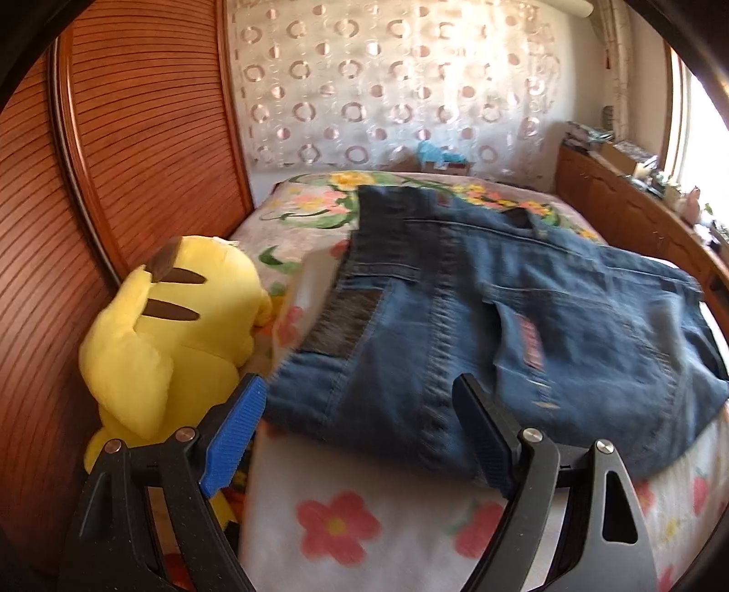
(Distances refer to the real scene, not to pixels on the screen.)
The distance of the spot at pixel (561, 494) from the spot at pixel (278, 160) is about 81.6 in.
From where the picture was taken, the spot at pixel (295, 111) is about 58.0 in away.
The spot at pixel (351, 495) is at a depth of 4.8 in.
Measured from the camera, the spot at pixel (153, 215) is 20.3 in away.
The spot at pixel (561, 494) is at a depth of 4.0 in.
